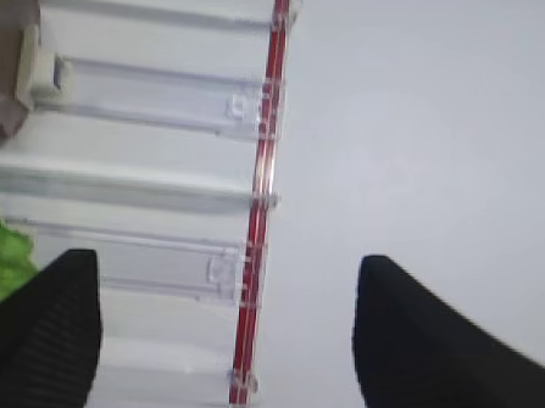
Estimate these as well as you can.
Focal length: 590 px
1. Is point [211, 225] in excess of 20 centimetres from the lens? Answer yes or no.
Yes
2. How far is point [355, 22] from where the picture was taken? Round it. Don't use digits.
Thirty-eight centimetres
3. What depth would a depth sensor at the camera report for point [138, 161]? Round it. Don't use digits.
Thirty-five centimetres
